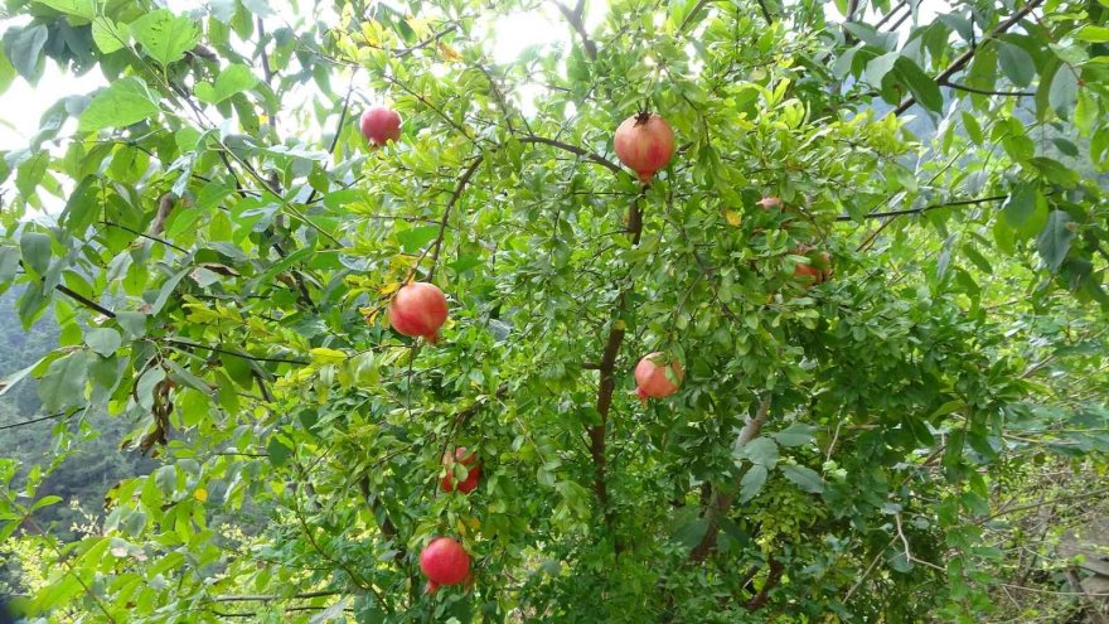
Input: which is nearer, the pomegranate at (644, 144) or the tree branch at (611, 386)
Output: the pomegranate
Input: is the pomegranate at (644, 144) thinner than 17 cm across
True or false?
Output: true
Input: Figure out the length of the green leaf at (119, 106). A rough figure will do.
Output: around 10 cm
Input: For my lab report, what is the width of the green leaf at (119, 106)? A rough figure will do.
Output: around 6 cm
